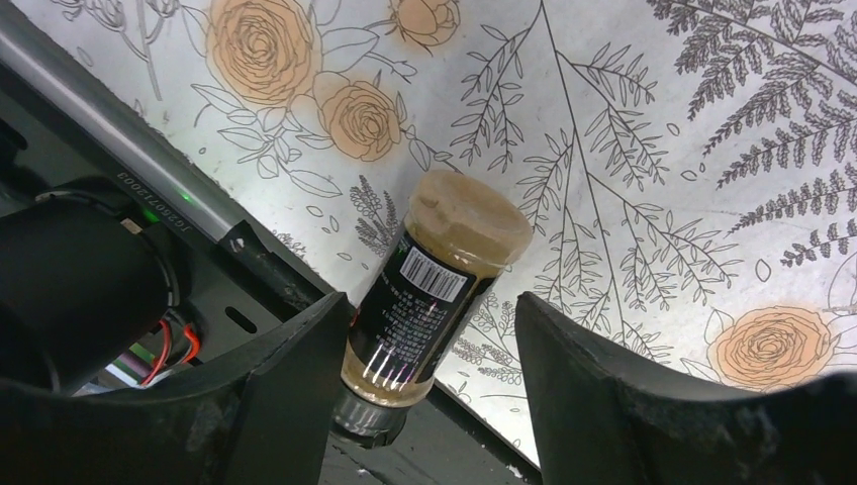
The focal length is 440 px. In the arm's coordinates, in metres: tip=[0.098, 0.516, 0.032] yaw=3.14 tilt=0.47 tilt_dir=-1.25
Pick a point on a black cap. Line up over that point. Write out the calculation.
Black cap: at (367, 423)
Spot straight below the gripper: (430, 301)
Offset right in the picture ≈ -0.022 m
Offset up in the picture ≈ -0.047 m
Picture right, in the arm's axes = (cos(yaw), sin(yaw)) = (cos(3.14), sin(3.14)) = (-1.000, 0.002)
Picture up, in the arm's axes = (-sin(yaw), cos(yaw)) = (-0.002, -1.000)
Move = offset right * picture right + offset up * picture up = -0.022 * (-1.000, 0.002) + (-0.047) * (-0.002, -1.000) = (0.022, 0.047) m
New position = tip + move = (0.098, 0.516) + (0.022, 0.047) = (0.120, 0.563) m
Length of the move = sqrt(0.022^2 + 0.047^2) = 0.052 m
Lined up before the move (within 0.02 m)? 0.052 >= 0.02, so no
